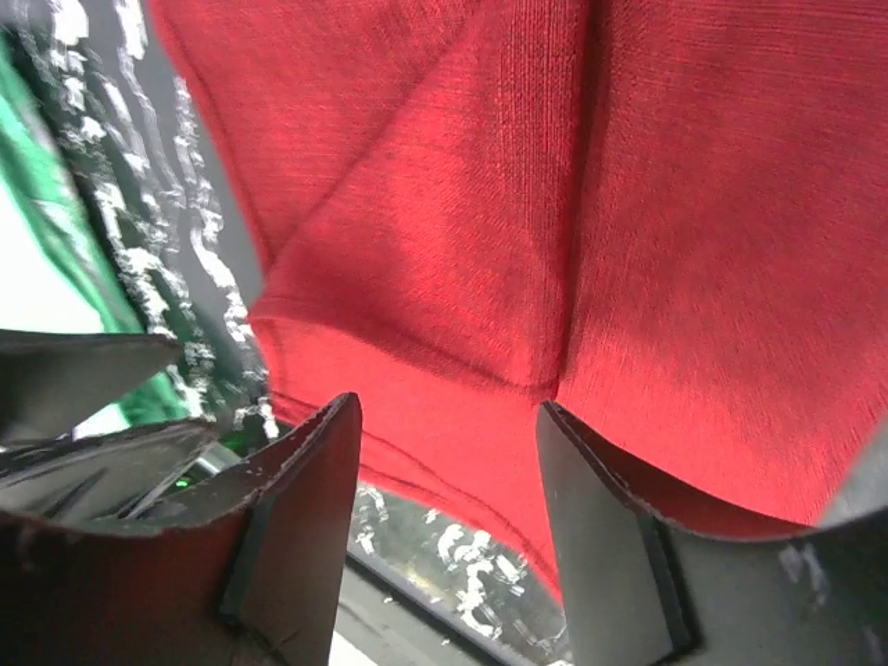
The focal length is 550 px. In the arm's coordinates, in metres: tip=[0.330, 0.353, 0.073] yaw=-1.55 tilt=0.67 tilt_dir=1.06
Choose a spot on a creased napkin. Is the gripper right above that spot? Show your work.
Creased napkin: pixel (554, 207)
Where the gripper would land: (521, 337)
Error right in the picture ≈ 0.009 m
Error up in the picture ≈ 0.047 m
Picture right, in the arm's axes = (cos(yaw), sin(yaw)) = (cos(-1.55), sin(-1.55)) = (0.021, -1.000)
Picture up, in the arm's axes = (-sin(yaw), cos(yaw)) = (1.000, 0.021)
Move = error right × picture right + error up × picture up = 0.009 × (0.021, -1.000) + 0.047 × (1.000, 0.021) = (0.047, -0.008) m
Target = tip + move = (0.330, 0.353) + (0.047, -0.008) = (0.377, 0.345) m
Distance to move = √(0.047² + (-0.008)²) = 0.048 m
Lined up (within 0.02 m)? 0.048 ≥ 0.02, so no
